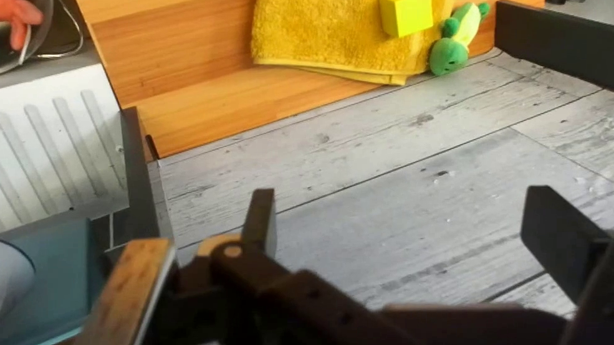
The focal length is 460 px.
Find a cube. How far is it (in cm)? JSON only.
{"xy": [406, 12], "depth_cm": 34.9}
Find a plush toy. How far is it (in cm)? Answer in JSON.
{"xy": [452, 45], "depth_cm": 38.6}
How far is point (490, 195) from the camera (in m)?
0.26
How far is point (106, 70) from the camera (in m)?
0.32
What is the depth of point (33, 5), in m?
0.32
